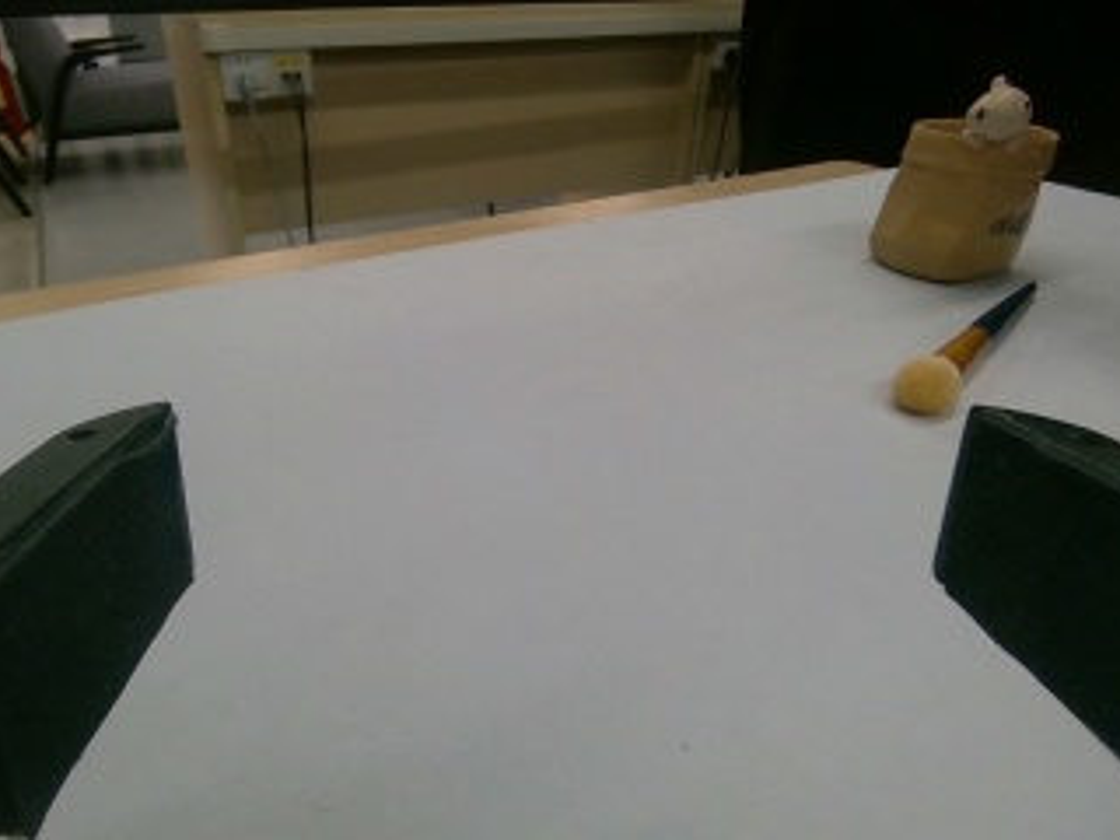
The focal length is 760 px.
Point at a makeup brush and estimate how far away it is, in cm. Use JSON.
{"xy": [929, 376], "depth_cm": 30.6}
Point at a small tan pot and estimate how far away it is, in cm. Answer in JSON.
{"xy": [950, 232], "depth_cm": 41.7}
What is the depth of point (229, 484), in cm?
26.8
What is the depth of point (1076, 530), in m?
0.076
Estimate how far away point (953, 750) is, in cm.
17.9
